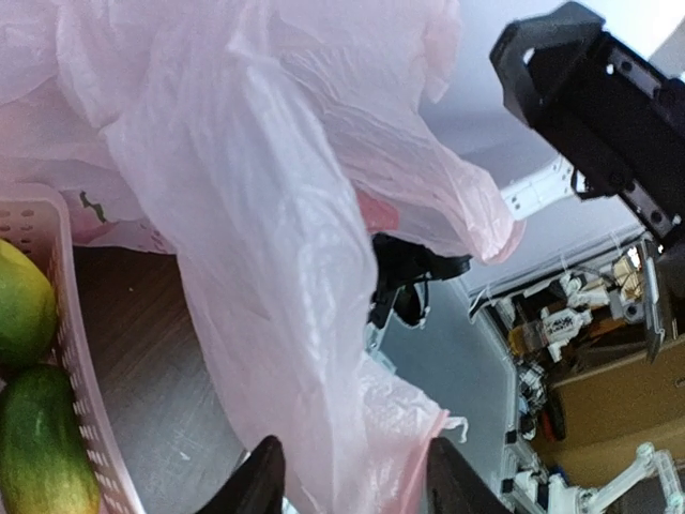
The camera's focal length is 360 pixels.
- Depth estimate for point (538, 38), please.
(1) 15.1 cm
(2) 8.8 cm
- (2)
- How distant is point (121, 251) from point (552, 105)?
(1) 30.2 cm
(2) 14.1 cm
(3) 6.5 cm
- (1)
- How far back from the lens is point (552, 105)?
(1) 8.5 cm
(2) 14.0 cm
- (2)
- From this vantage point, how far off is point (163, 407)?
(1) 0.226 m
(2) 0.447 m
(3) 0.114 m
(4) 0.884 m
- (1)
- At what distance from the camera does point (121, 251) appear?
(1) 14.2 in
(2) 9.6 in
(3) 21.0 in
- (2)
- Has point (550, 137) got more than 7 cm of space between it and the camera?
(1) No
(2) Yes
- (2)
